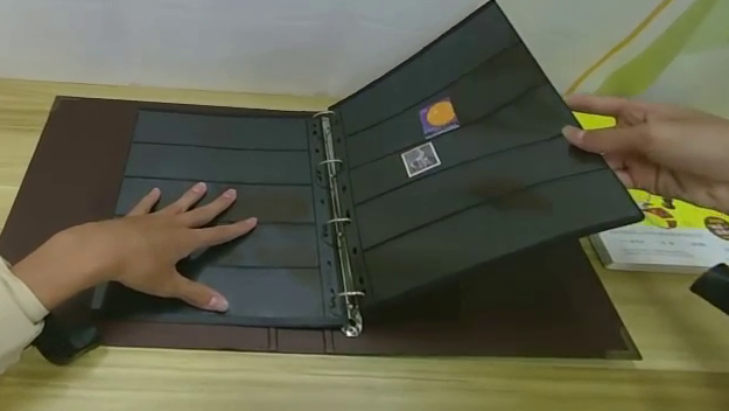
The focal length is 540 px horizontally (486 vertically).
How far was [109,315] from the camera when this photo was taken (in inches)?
17.13

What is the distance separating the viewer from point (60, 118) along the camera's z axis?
55.7cm

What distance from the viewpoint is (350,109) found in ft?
2.011

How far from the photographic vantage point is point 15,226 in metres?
0.462

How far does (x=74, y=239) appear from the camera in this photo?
1.214ft

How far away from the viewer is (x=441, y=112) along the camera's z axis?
546 millimetres

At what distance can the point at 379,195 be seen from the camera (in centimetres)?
52.3

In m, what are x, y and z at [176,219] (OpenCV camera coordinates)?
(-0.167, 0.017, 0.474)

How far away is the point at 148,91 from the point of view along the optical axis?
2.006ft

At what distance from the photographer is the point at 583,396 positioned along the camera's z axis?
0.519m

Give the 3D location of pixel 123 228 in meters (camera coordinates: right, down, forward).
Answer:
(-0.186, 0.023, 0.404)
